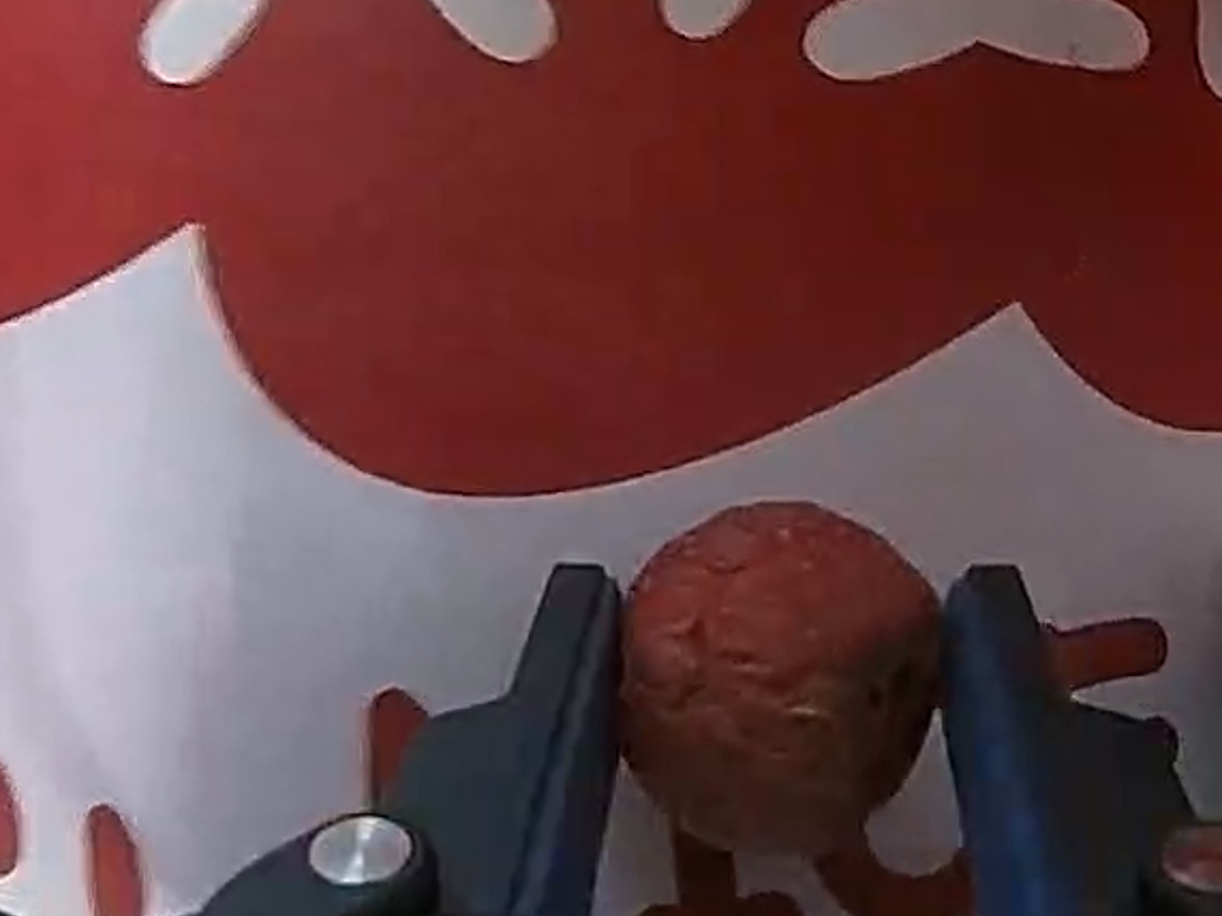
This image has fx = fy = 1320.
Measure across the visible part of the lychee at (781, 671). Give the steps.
True span ≈ 3.3 cm
Opposite edges: (781, 499), (781, 855)
Span in pixels = 855 − 499 = 356 px
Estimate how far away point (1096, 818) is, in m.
0.083
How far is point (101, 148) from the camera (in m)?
0.138
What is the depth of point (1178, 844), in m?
0.078
